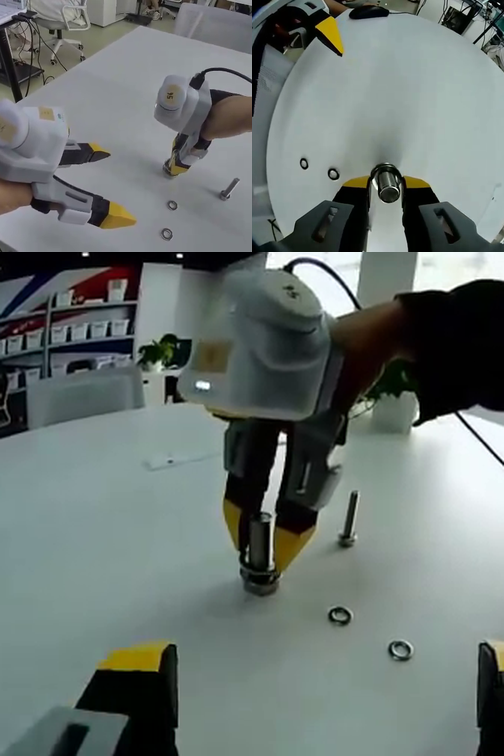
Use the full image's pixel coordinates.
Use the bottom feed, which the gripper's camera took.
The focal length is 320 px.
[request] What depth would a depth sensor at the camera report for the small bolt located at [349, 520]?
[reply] 0.314 m.
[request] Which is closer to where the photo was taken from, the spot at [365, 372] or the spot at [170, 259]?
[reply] The spot at [365, 372].
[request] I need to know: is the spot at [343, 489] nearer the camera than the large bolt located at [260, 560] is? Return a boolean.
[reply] False
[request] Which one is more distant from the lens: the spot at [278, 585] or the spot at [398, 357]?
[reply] The spot at [278, 585].
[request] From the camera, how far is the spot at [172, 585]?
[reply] 0.270 m.
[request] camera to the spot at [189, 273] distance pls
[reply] 4.435 m.
